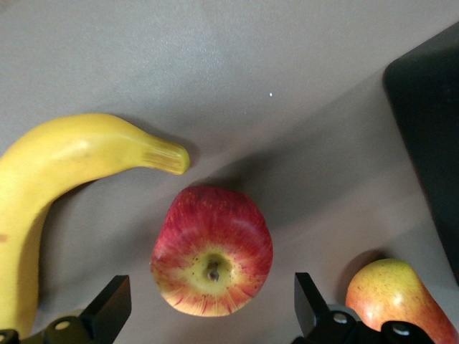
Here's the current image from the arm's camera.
The real-world width of the apple @ x=212, y=254 is close to 5.9 centimeters.
The apple @ x=212, y=254 has a depth from the camera of 13.9 centimeters.
